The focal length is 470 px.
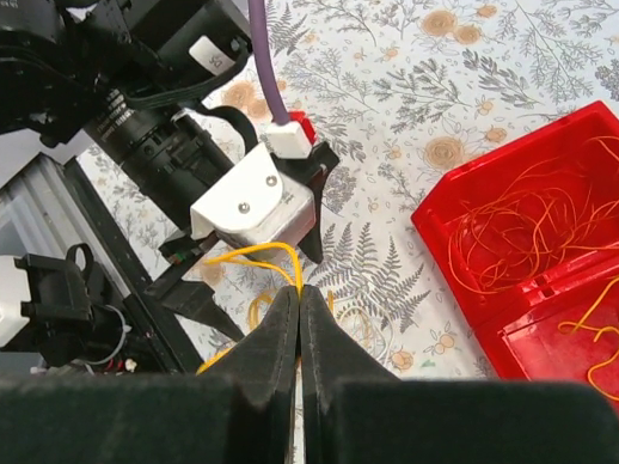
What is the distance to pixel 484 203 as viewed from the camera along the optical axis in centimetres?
45.5

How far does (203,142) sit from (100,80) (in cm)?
7.0

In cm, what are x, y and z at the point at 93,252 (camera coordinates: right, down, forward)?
(-27.3, 2.7, 59.0)

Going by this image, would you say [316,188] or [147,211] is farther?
[147,211]

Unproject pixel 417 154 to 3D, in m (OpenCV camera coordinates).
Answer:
(0.117, -0.083, 0.508)

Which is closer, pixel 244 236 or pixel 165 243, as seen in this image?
pixel 244 236

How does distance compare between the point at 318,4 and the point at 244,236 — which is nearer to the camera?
the point at 244,236

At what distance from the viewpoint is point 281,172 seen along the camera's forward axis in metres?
0.234

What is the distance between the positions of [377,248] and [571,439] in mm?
452

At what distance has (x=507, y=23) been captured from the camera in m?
0.542

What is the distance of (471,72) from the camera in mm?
529

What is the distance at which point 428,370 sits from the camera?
1.381 feet

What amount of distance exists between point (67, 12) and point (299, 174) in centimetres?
16.3

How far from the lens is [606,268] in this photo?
33.8cm

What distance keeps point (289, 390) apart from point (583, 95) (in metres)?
0.524

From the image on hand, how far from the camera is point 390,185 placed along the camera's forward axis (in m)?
0.503

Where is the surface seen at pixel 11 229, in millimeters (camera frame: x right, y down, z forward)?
(-418, -4, 648)

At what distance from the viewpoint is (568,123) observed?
390mm

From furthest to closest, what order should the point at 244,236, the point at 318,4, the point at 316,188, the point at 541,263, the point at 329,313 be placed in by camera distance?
the point at 318,4, the point at 541,263, the point at 316,188, the point at 244,236, the point at 329,313

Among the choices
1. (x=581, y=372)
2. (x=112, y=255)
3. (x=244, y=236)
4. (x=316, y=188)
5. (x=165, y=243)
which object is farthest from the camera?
(x=112, y=255)

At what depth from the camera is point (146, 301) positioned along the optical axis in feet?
1.772

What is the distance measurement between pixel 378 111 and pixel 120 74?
0.346m

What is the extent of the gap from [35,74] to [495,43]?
486mm
